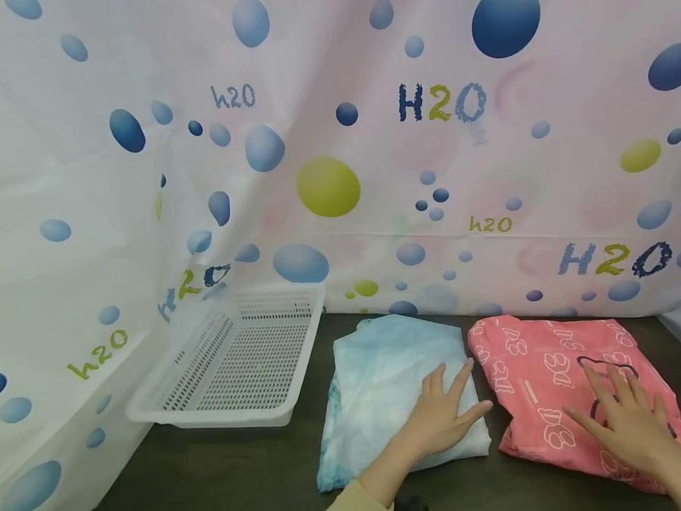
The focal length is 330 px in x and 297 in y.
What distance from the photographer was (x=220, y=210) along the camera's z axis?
64.3 centimetres

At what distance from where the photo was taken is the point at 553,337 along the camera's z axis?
58.3cm

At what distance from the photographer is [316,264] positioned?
2.438 feet

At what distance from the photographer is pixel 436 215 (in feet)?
2.022

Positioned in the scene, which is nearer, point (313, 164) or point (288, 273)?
point (313, 164)

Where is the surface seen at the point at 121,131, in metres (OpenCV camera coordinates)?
(-0.290, -0.184, 0.484)

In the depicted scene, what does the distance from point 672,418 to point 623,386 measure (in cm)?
12.0

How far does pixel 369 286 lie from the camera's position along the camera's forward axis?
754mm

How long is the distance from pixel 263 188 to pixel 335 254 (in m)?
0.205

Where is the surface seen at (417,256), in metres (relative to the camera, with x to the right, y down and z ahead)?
(0.160, 0.002, 0.679)

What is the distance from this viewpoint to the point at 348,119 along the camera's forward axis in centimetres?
55.3

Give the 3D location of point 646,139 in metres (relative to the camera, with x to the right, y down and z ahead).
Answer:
(0.471, -0.198, 0.462)

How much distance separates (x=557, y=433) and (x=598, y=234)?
0.386 metres

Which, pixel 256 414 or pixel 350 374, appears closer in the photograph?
pixel 256 414

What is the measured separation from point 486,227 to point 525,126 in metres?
0.201

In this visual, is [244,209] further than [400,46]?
Yes

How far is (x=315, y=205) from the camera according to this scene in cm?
66.4

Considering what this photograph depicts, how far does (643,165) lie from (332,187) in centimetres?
52.4

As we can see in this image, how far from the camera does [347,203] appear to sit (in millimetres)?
646

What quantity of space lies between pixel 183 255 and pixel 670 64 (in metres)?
0.831

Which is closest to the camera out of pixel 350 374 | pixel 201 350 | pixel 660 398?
pixel 660 398

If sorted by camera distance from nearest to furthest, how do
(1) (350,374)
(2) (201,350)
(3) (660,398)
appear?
(3) (660,398), (1) (350,374), (2) (201,350)

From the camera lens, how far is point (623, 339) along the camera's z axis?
0.551 m
